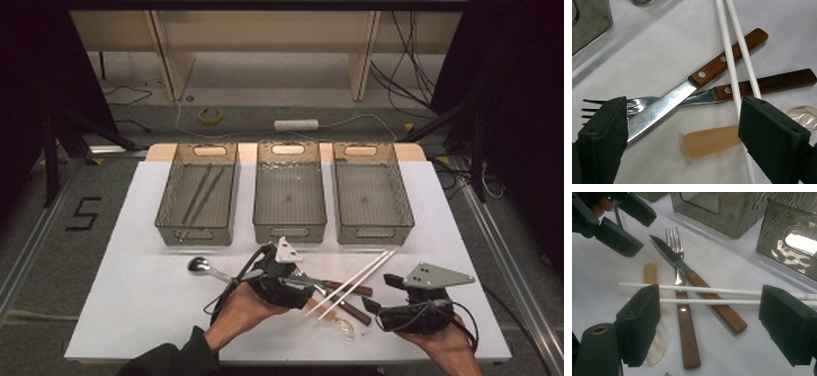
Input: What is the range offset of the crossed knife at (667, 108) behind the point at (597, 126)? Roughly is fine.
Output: Around 88mm
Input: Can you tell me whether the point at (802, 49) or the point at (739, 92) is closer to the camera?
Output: The point at (739, 92)
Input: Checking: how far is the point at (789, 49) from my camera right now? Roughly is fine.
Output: Around 220mm
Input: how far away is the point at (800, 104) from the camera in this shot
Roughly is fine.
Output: Around 191mm
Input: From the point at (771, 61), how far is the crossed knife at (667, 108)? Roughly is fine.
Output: Around 118mm
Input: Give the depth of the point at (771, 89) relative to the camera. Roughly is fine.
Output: Around 181mm
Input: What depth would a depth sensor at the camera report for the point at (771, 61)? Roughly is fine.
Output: Around 207mm
